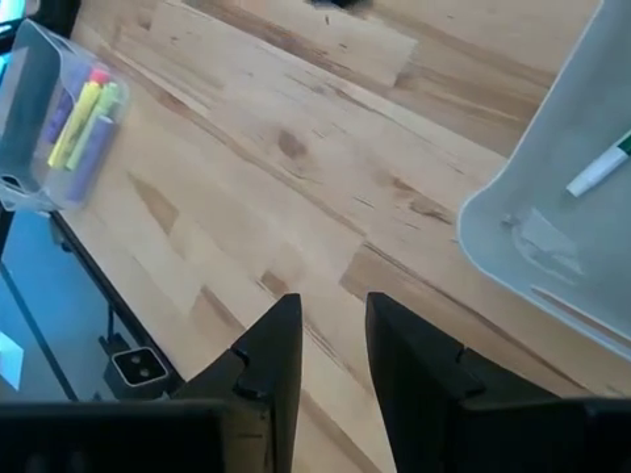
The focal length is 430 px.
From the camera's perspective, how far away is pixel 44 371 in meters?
2.384

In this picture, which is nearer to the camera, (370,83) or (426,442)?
(426,442)

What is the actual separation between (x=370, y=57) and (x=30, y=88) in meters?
0.488

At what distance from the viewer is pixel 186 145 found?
42.9cm

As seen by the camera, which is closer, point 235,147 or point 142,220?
point 235,147

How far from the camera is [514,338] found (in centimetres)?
25.5

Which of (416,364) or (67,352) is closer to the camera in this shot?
(416,364)

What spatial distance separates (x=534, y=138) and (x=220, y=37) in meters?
0.315

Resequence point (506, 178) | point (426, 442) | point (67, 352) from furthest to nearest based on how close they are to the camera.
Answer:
point (67, 352)
point (506, 178)
point (426, 442)

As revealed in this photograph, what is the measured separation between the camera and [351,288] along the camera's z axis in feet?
1.040

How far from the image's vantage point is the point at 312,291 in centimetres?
33.6

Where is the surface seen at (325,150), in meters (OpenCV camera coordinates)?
(0.007, -0.068, 0.335)

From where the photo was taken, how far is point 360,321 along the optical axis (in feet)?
1.022

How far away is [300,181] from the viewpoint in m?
0.347

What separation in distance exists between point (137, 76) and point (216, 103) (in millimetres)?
147

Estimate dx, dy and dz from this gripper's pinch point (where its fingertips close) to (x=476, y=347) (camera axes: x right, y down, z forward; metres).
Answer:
(0.094, 0.050, 0.157)

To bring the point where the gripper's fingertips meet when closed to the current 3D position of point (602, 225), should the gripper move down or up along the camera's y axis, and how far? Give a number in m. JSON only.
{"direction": "up", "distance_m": 0.025}

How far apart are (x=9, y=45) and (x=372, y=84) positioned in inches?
19.94

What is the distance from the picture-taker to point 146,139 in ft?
1.536

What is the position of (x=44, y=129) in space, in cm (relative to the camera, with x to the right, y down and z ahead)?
(-39.2, -15.5, 59.1)

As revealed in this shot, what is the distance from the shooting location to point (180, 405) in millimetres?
34

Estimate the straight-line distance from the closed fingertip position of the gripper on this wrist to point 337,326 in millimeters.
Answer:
218

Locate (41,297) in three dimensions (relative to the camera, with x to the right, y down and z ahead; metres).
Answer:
(-1.627, 0.363, 2.429)

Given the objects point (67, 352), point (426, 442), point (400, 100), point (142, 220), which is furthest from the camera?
point (67, 352)

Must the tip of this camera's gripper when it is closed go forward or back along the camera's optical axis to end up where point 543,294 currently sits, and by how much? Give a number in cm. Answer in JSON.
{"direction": "forward", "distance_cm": 11.8}

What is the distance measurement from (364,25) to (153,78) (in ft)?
0.861

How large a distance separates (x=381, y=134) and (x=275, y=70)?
12.4 cm
